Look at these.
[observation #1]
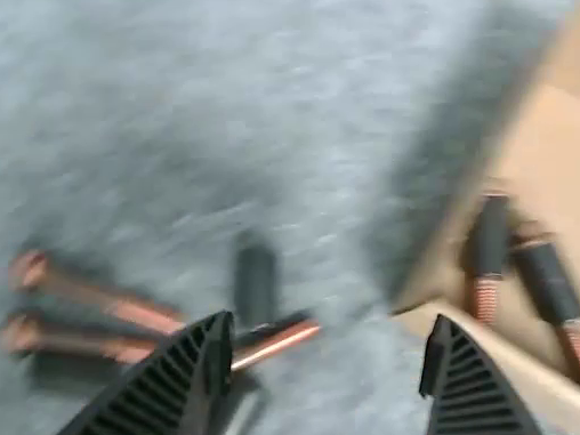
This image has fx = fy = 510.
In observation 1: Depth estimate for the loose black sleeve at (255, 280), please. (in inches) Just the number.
8.1

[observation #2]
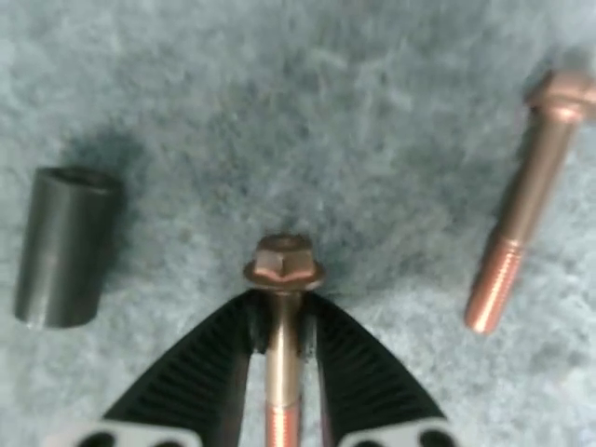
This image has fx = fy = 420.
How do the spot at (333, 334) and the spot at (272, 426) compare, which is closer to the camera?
spot at (333, 334)

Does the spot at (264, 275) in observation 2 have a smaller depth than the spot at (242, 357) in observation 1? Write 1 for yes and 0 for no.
1

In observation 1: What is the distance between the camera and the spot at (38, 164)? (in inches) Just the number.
8.9

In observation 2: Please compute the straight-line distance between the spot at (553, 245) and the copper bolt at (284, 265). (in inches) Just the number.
3.5

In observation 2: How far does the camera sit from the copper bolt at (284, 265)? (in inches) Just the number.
4.5

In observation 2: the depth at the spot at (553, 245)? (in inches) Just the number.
5.4

